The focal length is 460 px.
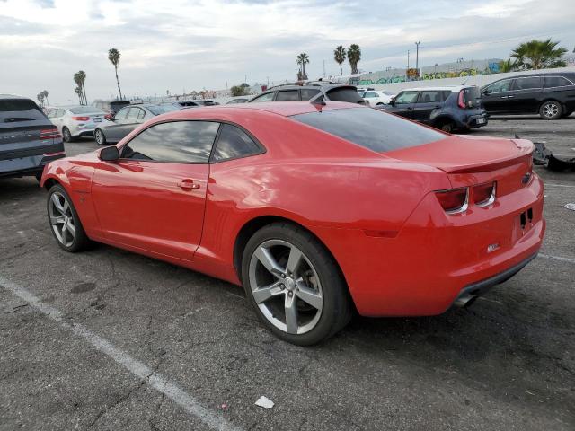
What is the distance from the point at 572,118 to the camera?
15898 millimetres

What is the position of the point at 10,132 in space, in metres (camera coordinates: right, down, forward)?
(-4.34, -1.30, 7.13)

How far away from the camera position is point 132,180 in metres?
3.64

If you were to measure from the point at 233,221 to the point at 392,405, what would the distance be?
4.63 ft

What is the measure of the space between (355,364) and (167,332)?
1260 mm

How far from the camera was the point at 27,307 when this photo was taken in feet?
11.5

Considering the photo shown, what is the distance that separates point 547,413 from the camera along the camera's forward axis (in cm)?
213

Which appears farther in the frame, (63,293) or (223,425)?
(63,293)

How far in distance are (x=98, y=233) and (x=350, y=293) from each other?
8.85ft

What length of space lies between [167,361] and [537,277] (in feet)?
9.38

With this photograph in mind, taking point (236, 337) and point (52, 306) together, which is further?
point (52, 306)

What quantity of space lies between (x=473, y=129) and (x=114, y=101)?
675 inches

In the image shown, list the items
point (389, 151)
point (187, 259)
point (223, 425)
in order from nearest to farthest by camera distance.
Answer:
point (223, 425) < point (389, 151) < point (187, 259)

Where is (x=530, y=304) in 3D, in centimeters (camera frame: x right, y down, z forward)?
(169, 62, 316)

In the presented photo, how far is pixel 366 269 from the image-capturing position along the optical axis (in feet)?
7.81

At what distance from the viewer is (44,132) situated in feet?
24.8

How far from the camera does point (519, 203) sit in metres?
2.53

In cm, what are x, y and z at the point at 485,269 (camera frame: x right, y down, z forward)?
(100, 27, 230)

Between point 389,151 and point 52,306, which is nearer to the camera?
point 389,151

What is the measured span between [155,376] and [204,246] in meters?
0.94

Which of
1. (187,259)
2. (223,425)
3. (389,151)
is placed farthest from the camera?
(187,259)

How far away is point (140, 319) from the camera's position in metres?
3.22

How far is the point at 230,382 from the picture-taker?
2484 millimetres
